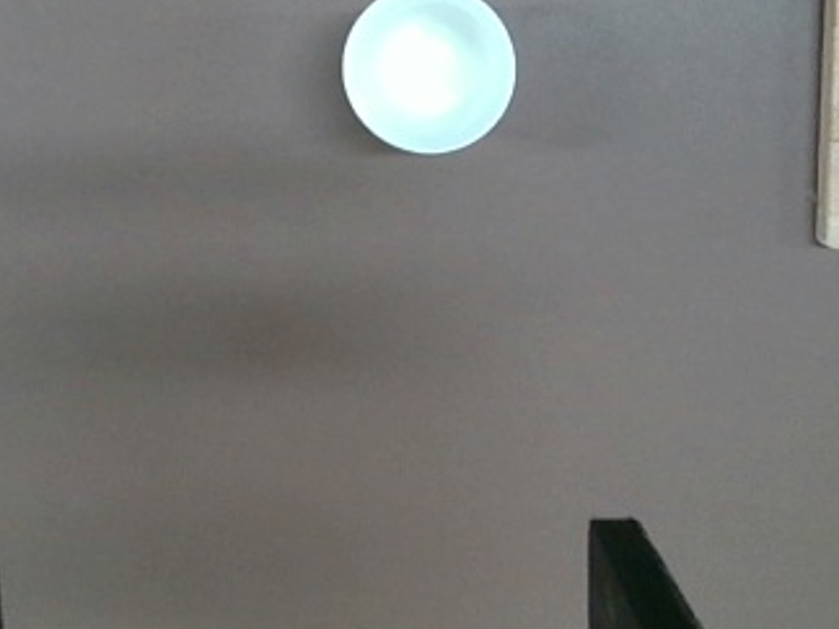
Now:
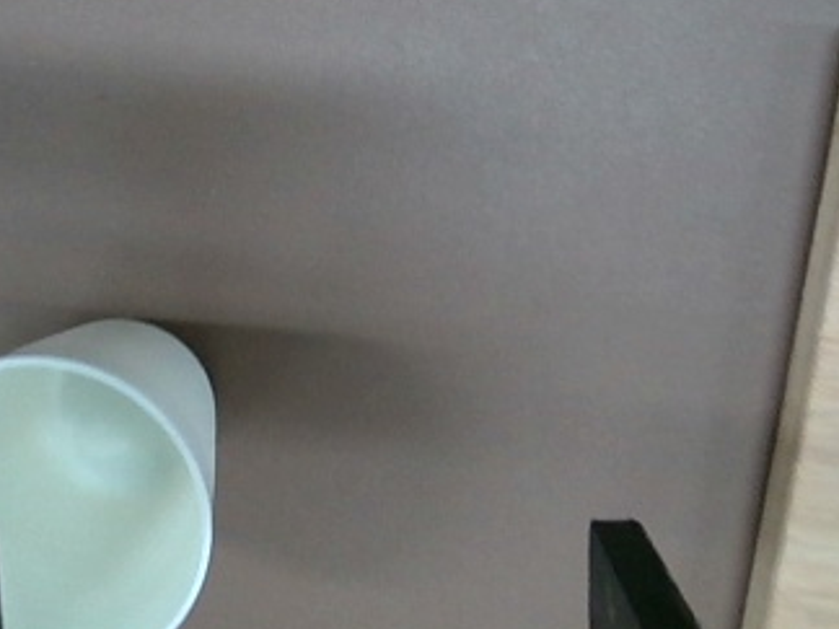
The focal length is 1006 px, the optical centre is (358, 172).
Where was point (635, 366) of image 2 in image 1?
out of view
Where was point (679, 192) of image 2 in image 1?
out of view
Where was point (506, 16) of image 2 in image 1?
out of view
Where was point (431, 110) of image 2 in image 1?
out of view
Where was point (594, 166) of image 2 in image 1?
out of view
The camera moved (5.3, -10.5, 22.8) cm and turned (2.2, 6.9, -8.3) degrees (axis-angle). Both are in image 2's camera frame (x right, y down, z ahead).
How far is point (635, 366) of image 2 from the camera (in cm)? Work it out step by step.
Match in image 1: out of view, so can't triangulate
Depth ≈ 29.8 cm
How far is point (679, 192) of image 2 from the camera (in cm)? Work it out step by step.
Match in image 1: out of view, so can't triangulate
Depth ≈ 29.4 cm
